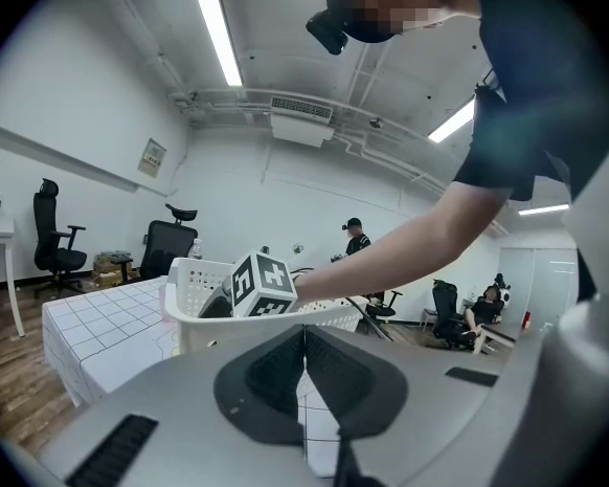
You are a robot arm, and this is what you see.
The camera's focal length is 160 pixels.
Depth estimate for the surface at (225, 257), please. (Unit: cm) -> 262.8
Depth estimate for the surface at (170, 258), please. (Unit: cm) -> 122.3
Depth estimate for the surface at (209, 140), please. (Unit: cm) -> 260.0
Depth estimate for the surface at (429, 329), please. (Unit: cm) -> 275.6
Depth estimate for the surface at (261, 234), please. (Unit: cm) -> 268.1
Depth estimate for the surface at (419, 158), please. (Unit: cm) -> 264.0
